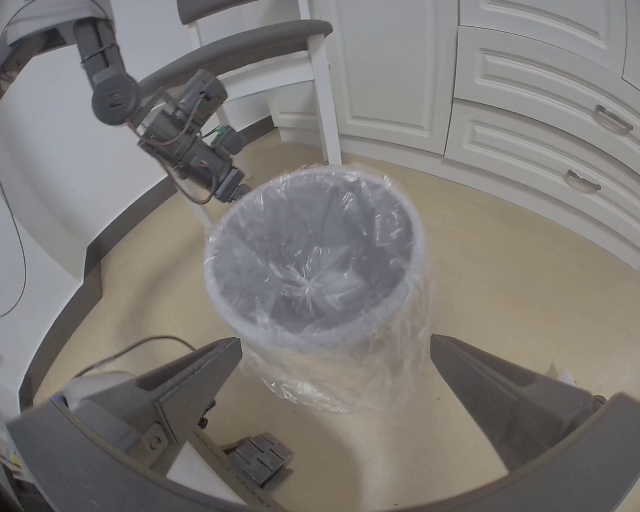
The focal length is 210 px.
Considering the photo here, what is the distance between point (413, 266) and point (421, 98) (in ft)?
1.79

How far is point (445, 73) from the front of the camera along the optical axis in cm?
33.7

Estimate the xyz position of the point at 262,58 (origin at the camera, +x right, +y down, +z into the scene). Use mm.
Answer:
(-90, -289, 221)

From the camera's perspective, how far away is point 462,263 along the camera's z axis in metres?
0.40

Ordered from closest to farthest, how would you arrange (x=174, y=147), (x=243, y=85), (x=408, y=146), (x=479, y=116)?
(x=174, y=147)
(x=243, y=85)
(x=479, y=116)
(x=408, y=146)

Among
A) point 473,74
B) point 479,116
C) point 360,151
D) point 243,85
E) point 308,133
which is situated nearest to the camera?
point 243,85

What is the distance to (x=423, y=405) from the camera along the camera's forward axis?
0.27 meters

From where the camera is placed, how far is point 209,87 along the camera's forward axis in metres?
0.18

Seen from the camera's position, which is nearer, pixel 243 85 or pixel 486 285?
pixel 243 85

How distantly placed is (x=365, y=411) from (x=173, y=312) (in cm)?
49.2

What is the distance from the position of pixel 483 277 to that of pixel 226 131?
0.55 m

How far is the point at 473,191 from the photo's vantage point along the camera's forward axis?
0.52 metres

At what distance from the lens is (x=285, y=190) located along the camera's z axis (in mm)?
288

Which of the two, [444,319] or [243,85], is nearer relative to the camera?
[243,85]

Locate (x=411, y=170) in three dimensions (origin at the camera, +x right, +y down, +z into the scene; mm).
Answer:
(313, -289, 631)

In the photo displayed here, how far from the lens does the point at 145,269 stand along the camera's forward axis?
584 mm

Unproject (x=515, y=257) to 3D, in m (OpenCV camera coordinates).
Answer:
(0.462, 0.014, 0.371)

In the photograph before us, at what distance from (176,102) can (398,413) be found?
21.07 inches

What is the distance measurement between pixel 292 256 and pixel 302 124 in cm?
72.2

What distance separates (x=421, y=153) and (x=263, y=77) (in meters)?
0.52

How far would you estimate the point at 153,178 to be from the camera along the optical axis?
2.519ft

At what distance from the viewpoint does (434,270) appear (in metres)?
0.40

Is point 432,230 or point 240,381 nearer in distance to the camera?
point 240,381
